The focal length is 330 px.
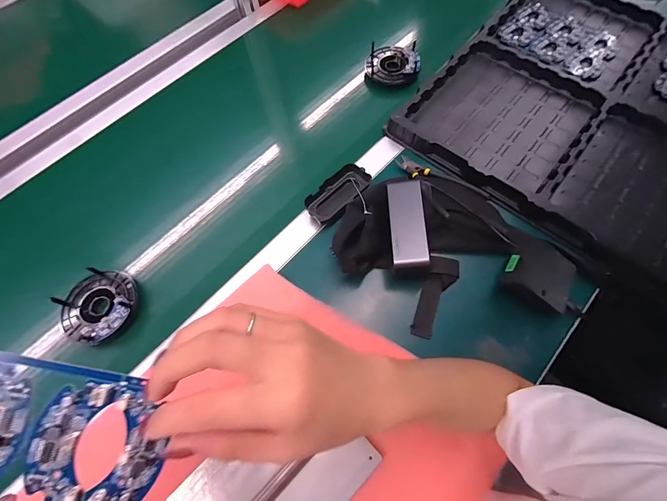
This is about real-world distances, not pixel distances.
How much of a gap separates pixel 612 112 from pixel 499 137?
0.186 m

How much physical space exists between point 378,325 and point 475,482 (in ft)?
0.660

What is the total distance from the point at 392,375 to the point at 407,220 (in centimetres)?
25.2

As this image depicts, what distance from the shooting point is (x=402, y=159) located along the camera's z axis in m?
0.543

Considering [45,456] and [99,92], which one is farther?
[99,92]

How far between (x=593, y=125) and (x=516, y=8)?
0.322 m

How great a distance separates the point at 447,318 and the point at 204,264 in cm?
72.3

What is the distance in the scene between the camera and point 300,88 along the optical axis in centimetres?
103.2

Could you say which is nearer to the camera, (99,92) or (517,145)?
(517,145)

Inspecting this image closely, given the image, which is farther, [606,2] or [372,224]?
[606,2]

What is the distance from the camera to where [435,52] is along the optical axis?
1.145 m

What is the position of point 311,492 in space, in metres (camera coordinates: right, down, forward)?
(-0.024, 0.266, 0.359)

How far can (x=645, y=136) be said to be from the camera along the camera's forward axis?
0.515 m

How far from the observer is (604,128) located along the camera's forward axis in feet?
1.752

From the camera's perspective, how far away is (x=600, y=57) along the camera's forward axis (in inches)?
23.98

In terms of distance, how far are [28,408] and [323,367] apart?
0.516 feet

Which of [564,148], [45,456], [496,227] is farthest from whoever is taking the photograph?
[564,148]

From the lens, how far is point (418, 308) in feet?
1.480

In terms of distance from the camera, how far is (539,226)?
1.585 ft

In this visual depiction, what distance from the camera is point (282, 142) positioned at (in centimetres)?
106.3

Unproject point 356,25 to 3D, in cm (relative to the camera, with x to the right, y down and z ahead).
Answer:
(6.9, -68.1, 98.8)

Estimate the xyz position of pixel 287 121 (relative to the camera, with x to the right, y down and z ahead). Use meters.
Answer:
(-0.150, -0.418, 1.056)

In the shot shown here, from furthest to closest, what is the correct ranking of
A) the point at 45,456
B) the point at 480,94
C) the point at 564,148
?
the point at 480,94 > the point at 564,148 > the point at 45,456
